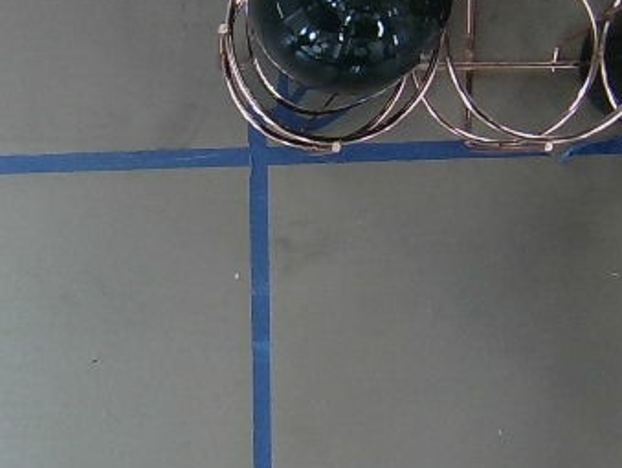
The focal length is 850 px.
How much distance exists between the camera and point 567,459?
489 mm

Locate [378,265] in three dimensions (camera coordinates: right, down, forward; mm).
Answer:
(36, 17, 468)

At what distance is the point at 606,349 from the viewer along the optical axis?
0.485 meters

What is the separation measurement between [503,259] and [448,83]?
9.9 cm

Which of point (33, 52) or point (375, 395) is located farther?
point (375, 395)

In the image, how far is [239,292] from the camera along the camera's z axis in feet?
1.515

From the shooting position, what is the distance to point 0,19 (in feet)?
1.433

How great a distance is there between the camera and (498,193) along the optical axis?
0.472 metres

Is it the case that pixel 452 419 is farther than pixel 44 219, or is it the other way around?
pixel 452 419

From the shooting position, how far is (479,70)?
0.465 metres

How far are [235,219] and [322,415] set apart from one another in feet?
0.394

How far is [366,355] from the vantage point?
47.2 centimetres

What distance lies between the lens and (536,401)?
0.484 metres

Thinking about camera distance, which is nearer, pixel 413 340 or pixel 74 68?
pixel 74 68

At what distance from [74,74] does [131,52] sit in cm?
3.2

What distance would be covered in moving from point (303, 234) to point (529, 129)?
131mm

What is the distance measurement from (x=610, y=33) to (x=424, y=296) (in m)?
0.157

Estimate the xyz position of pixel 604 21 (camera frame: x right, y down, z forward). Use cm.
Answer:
(13.8, -10.0, 42.8)

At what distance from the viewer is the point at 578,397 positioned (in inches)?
19.14

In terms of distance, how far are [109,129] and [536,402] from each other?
0.279 meters

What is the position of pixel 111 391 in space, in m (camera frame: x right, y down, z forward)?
(-0.111, 0.088, 0.459)
